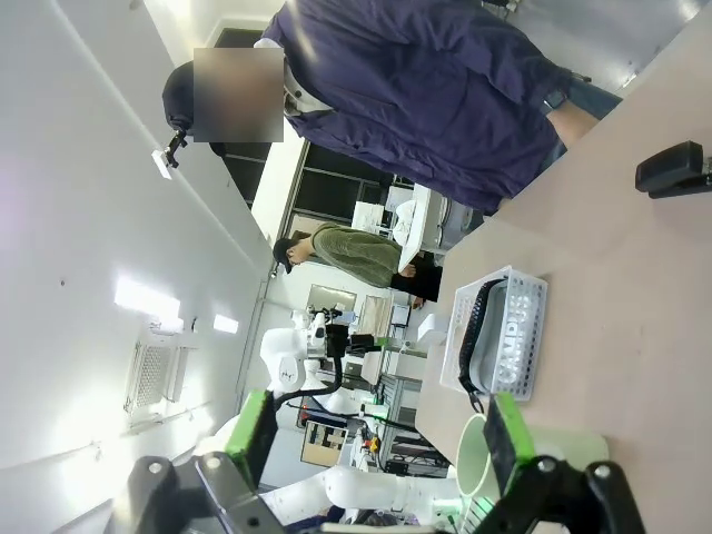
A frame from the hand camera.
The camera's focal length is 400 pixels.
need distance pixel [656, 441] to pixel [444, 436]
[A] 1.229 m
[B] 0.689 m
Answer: [B]
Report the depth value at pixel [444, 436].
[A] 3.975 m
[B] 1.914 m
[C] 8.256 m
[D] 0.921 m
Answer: [D]
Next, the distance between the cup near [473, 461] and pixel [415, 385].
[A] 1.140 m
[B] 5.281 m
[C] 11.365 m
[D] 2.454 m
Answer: [D]
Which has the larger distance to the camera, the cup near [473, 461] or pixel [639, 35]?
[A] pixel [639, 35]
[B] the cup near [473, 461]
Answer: [A]
